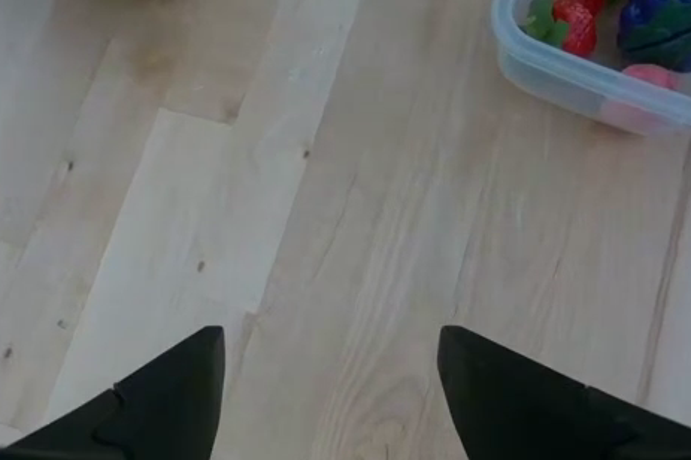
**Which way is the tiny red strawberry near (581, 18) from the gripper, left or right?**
Right.

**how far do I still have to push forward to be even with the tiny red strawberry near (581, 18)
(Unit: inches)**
6.7 in or so.

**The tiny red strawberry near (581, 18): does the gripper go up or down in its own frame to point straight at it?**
The gripper should go up.

